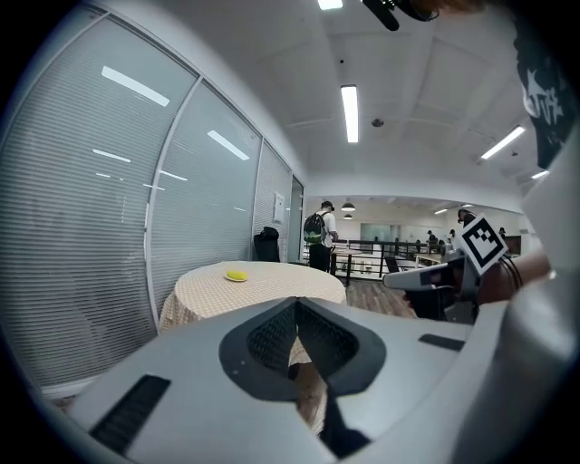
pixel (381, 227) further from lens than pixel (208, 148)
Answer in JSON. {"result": true}
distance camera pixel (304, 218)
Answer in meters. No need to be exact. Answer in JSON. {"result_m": 3.6}
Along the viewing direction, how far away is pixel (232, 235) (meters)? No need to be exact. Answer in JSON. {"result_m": 1.3}
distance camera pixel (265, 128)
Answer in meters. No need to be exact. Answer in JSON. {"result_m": 1.7}
